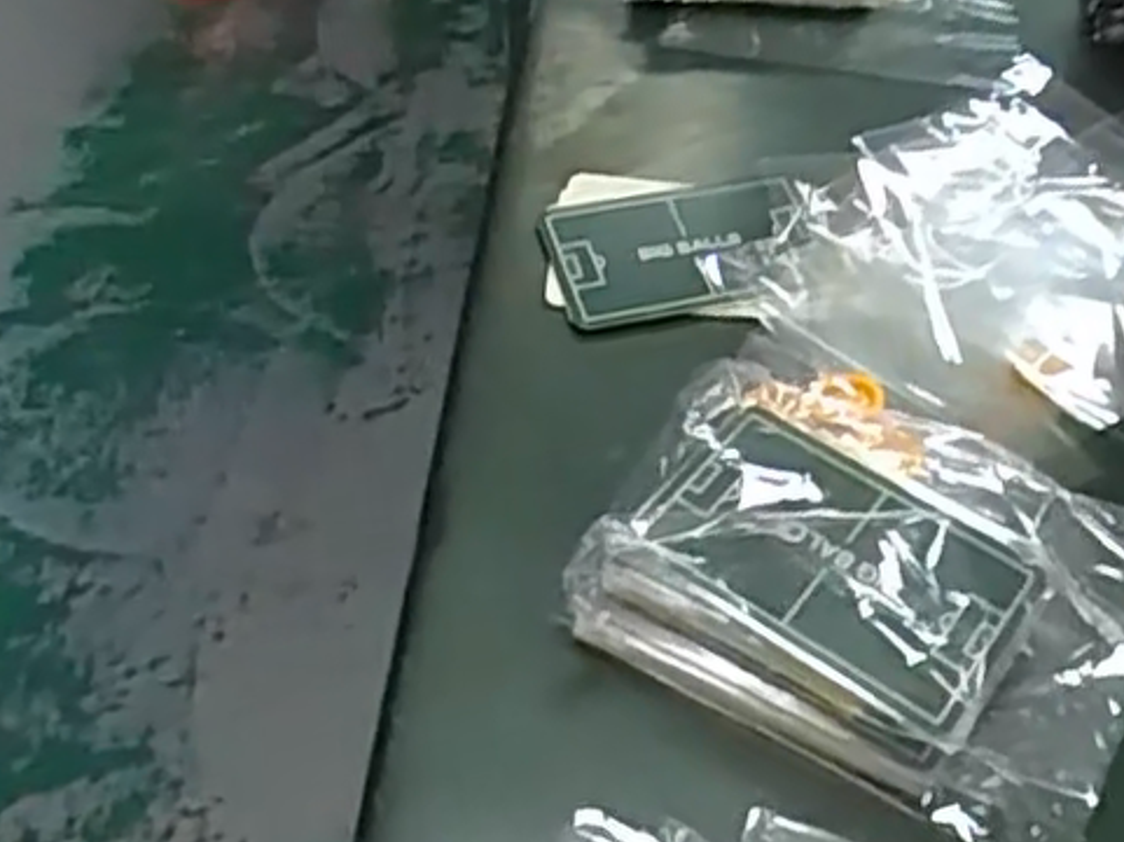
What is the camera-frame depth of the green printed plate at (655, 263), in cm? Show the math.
Edges: (541, 250), (801, 210)
Real size across the line of sight: about 8.1 cm
Size in the image = sqrt((801 - 541)^2 + (250 - 210)^2) = 263 px
Focal length: about 1360 px
Depth = focal length * real size / size in the image = 1360 * 8.1 / 263 = 41.9 cm
